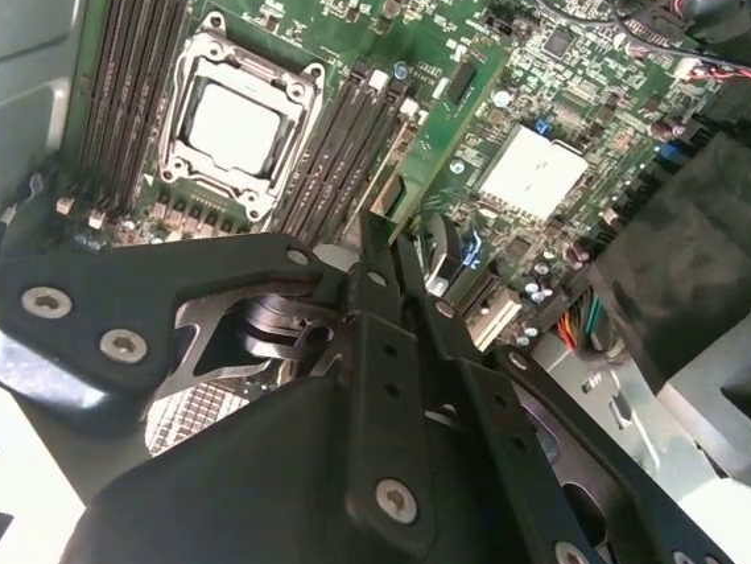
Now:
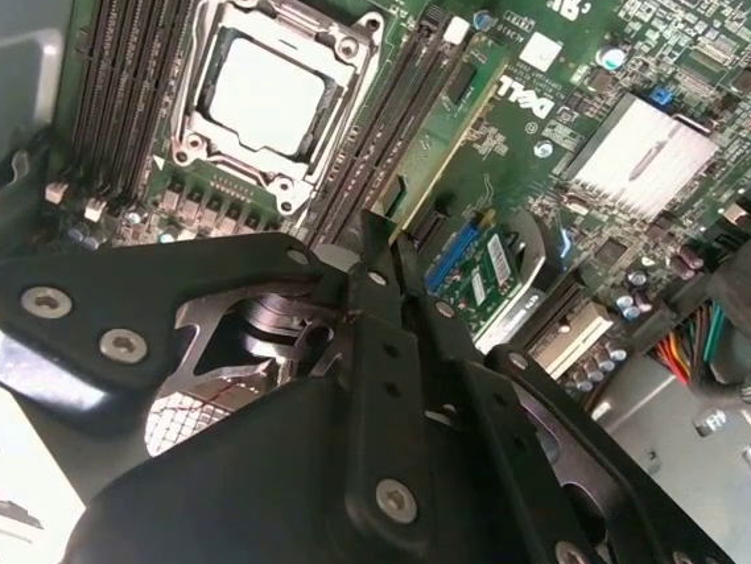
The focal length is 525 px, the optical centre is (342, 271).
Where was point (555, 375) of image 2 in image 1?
[479, 350]
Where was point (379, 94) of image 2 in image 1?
[324, 125]
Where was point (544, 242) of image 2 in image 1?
[448, 241]
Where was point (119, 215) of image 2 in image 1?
[117, 223]
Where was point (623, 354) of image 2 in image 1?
[534, 331]
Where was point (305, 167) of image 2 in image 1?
[267, 182]
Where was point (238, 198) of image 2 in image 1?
[214, 208]
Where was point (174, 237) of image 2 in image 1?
[163, 239]
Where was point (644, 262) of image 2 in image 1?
[546, 255]
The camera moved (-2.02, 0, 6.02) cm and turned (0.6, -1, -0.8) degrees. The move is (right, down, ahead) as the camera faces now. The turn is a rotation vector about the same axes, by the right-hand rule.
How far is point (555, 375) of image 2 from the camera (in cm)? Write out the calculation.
Same point in image 1: (479, 350)
Lens distortion: small
With the camera's turn undone = (479, 350) rotated by (-0.6, 1, 0.8) degrees = (488, 358)
Shift in x = 488 - 555 = -67 px
Pixels from centre = 488 - 342 = 146 px
Depth = (focal length * move right - pixels from centre * move ahead) / shift = (525 * (-2.02) - 146 * 6.02) / (-67) = (-1060.5 - 878.92) / (-67) = -1939.42 / (-67) = 28.9 cm
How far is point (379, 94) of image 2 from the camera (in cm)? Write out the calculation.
Same point in image 1: (324, 125)
Lens distortion: small
With the camera's turn undone = (324, 125) rotated by (-0.6, 1, 0.8) degrees = (335, 131)
Shift in x = 335 - 379 = -44 px
Pixels from centre = 335 - 342 = -7 px
Depth = (focal length * move right - pixels from centre * move ahead) / shift = (525 * (-2.02) - (-7) * 6.02) / (-44) = (-1060.5 - (-42.14)) / (-44) = -1018.36 / (-44) = 23.1 cm
